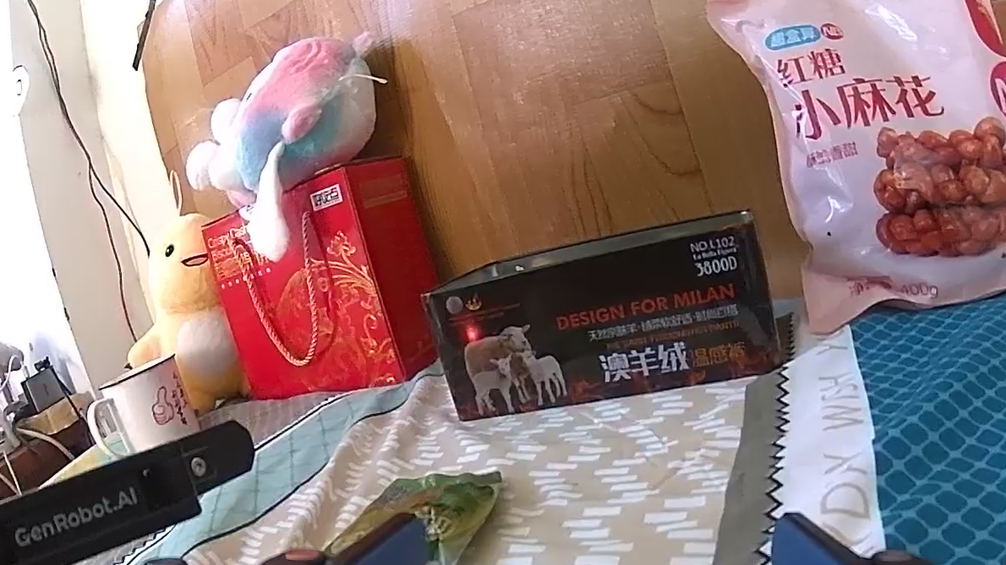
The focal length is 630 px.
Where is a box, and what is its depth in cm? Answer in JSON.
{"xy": [655, 308], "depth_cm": 34.5}
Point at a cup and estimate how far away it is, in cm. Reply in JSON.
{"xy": [139, 411], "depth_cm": 47.6}
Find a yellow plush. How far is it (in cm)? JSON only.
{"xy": [190, 328], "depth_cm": 56.9}
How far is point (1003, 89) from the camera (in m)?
0.296
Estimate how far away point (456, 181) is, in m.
0.569
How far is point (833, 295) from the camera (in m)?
0.376
